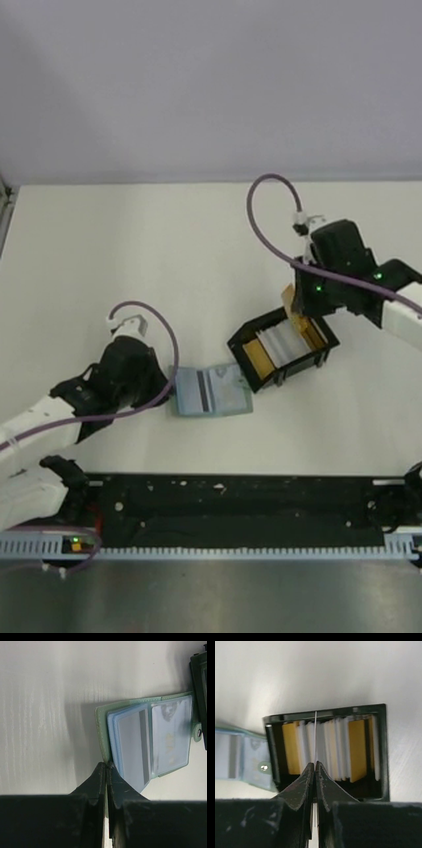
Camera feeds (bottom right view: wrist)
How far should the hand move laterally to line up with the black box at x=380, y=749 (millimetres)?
right: 78 mm
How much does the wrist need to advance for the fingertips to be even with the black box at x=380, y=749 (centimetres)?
approximately 5.0 cm
